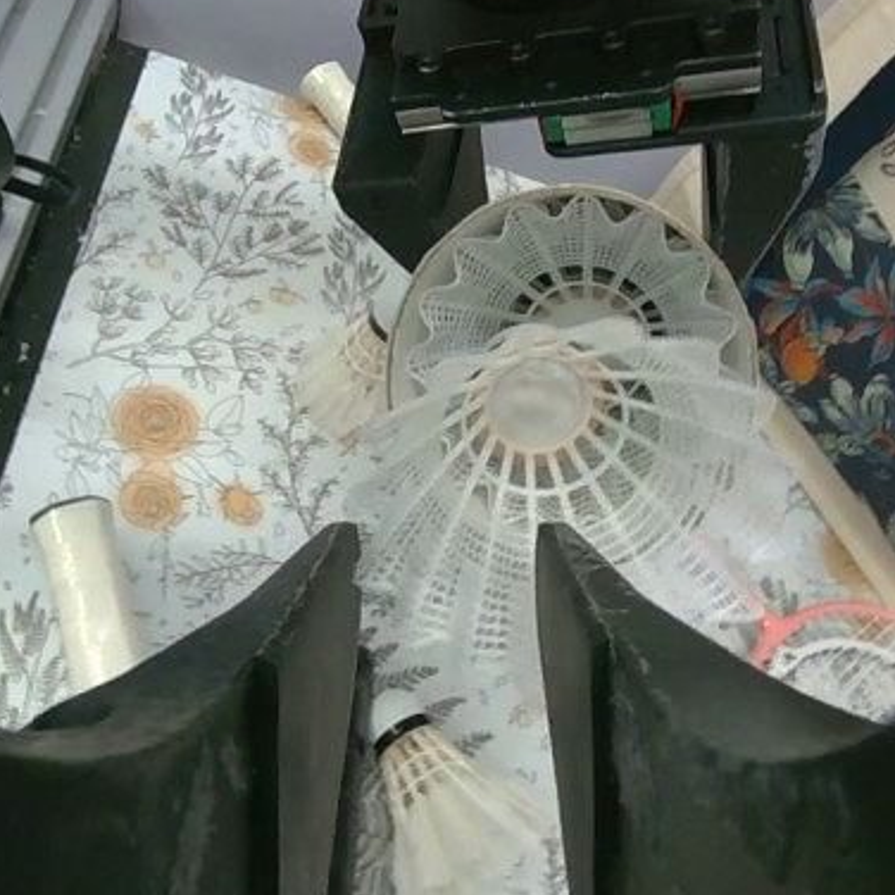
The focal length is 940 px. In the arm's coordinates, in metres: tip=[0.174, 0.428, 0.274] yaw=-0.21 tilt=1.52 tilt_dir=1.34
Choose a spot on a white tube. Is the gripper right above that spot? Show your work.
White tube: pixel (74, 532)
Going straight down, the gripper lands at: (178, 876)
Error right in the image ≈ -0.064 m
Error up in the image ≈ 0.102 m
Image right, in the arm's axes = (cos(yaw), sin(yaw)) = (cos(-0.21), sin(-0.21)) = (0.978, -0.208)
Image up, in the arm's axes = (-sin(yaw), cos(yaw)) = (0.208, 0.978)
Move = error right · image right + error up · image up = -0.064 · (0.978, -0.208) + 0.102 · (0.208, 0.978) = (-0.041, 0.113) m
Target = tip + move = (0.174, 0.428) + (-0.041, 0.113) = (0.133, 0.541) m
Distance to move = √((-0.041)² + 0.113²) = 0.120 m
Lined up (within 0.02 m)? 0.120 ≥ 0.02, so no
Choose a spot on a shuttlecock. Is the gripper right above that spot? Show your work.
Shuttlecock: pixel (467, 824)
Going straight down, the gripper lands at: (178, 876)
Error right in the image ≈ 0.096 m
Error up in the image ≈ 0.017 m
Image right, in the arm's axes = (cos(yaw), sin(yaw)) = (cos(-0.21), sin(-0.21)) = (0.978, -0.208)
Image up, in the arm's axes = (-sin(yaw), cos(yaw)) = (0.208, 0.978)
Move = error right · image right + error up · image up = 0.096 · (0.978, -0.208) + 0.017 · (0.208, 0.978) = (0.097, -0.003) m
Target = tip + move = (0.174, 0.428) + (0.097, -0.003) = (0.271, 0.425) m
Distance to move = √(0.097² + (-0.003)²) = 0.097 m
Lined up (within 0.02 m)? 0.097 ≥ 0.02, so no
